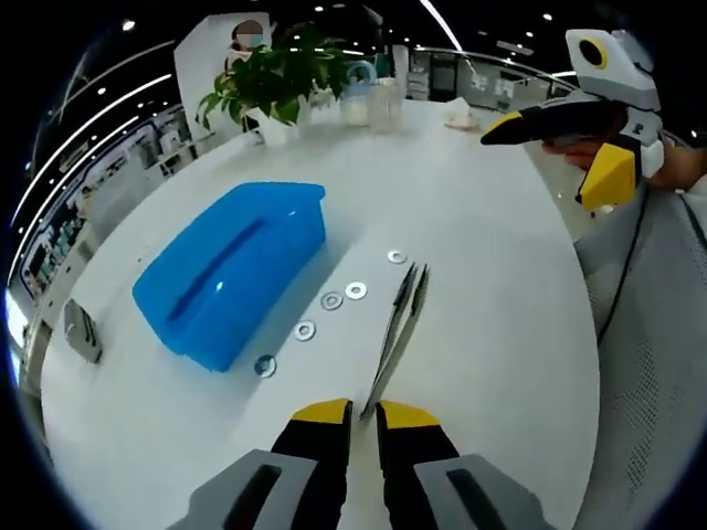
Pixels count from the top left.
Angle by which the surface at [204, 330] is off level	87°
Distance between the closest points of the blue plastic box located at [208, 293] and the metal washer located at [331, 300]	2.9 cm
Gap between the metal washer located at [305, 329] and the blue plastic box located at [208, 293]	2.4 cm
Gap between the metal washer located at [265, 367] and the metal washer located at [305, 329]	2.1 cm
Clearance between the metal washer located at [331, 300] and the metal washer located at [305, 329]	1.4 cm
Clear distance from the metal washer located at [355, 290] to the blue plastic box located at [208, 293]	4.2 cm
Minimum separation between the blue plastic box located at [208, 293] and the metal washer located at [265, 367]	1.3 cm
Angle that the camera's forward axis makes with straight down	45°
